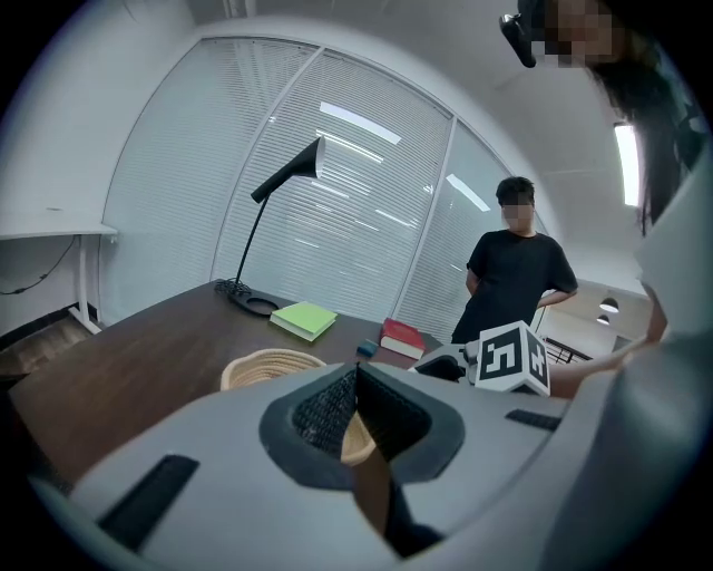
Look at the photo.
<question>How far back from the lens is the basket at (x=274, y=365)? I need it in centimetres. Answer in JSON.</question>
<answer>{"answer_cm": 25}</answer>
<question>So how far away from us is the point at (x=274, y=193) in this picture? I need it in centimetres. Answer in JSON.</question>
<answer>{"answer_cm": 73}</answer>
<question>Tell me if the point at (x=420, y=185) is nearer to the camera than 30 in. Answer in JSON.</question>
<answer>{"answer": false}</answer>
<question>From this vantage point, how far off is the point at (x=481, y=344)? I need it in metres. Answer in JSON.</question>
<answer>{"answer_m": 0.17}</answer>
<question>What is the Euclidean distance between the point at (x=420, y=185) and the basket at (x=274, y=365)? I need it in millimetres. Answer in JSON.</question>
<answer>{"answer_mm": 1135}</answer>
